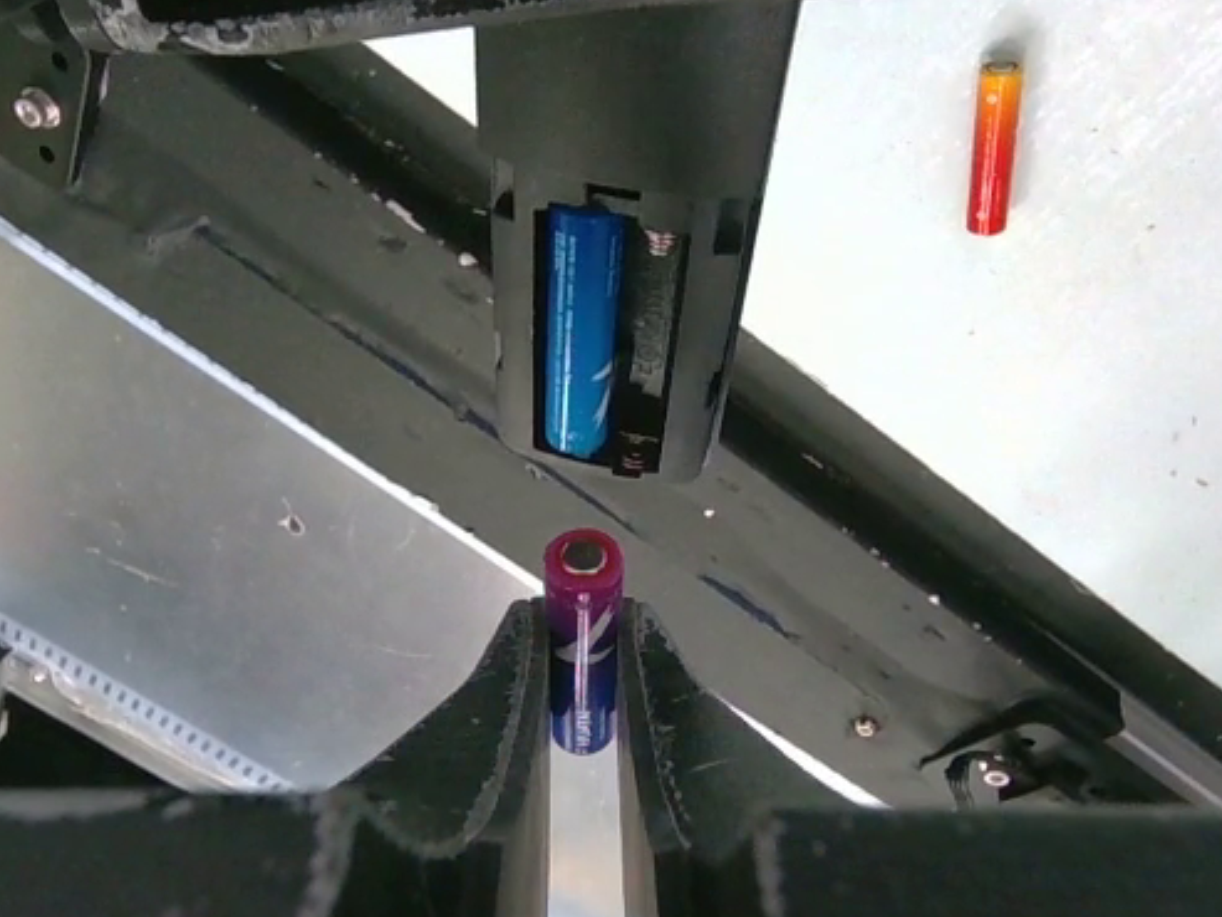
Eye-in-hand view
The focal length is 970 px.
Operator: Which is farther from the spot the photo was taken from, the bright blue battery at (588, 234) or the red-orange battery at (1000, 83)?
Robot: The red-orange battery.
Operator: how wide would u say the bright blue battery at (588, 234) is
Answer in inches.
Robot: 0.4 in.
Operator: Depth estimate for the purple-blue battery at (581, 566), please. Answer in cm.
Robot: 13.1 cm.
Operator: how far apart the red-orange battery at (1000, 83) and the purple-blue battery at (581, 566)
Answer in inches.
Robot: 7.2 in.
